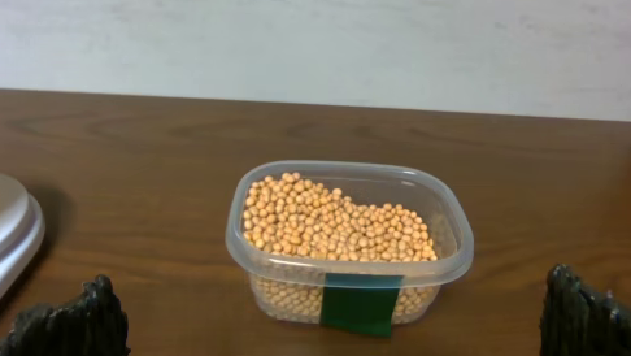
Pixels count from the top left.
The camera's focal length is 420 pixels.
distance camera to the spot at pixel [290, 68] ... 590 millimeters
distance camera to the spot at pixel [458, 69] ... 596 millimeters
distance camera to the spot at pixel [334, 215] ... 314 millimeters
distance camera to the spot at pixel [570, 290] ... 83 millimeters
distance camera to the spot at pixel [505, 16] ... 559 millimeters
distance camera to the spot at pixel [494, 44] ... 579 millimeters
